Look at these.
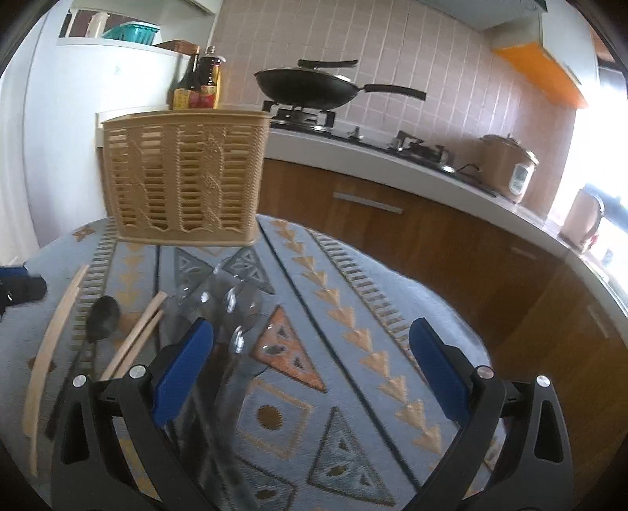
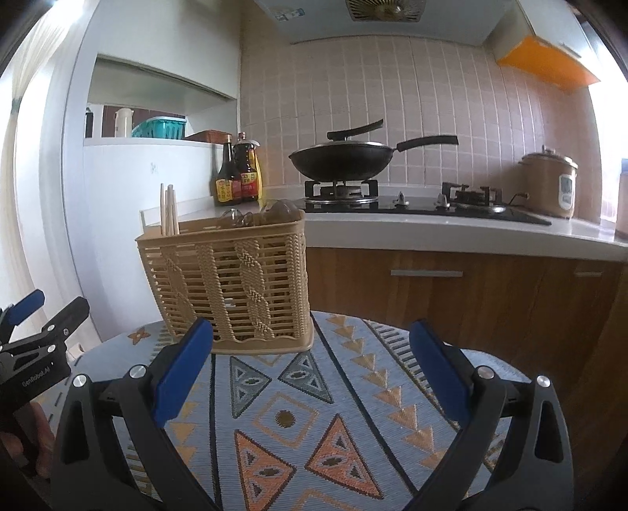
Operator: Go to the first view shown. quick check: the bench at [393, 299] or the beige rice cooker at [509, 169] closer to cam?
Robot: The bench.
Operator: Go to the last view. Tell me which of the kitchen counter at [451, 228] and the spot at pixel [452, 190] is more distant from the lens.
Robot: The spot at pixel [452, 190].
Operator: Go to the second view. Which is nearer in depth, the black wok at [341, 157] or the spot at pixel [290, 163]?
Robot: The black wok at [341, 157].
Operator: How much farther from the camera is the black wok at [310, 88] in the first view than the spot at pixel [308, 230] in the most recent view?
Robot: 7.3 centimeters.
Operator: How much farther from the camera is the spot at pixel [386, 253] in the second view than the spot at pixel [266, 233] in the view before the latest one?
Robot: 12.2 centimeters.
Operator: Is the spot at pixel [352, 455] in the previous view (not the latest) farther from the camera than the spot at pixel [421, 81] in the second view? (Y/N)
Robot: N.
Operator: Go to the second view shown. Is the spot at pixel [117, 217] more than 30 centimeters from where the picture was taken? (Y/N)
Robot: Y.
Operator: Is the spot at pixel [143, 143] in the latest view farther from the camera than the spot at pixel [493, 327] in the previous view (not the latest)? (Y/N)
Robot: N.
